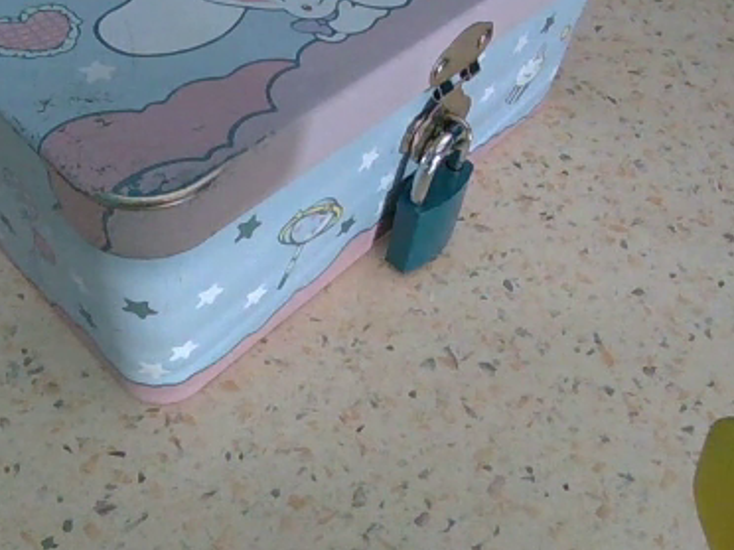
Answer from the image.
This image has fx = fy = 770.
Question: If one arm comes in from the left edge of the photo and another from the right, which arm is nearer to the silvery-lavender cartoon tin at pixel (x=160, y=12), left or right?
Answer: left

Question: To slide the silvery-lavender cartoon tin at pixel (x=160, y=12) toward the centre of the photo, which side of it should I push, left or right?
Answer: left

